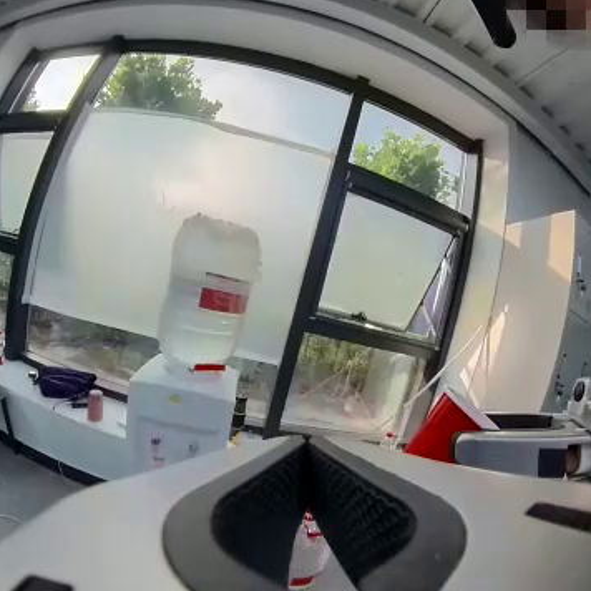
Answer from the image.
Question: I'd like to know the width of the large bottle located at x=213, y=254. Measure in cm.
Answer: 21.9cm

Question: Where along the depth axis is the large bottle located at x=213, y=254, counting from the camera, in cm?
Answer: 63.9cm

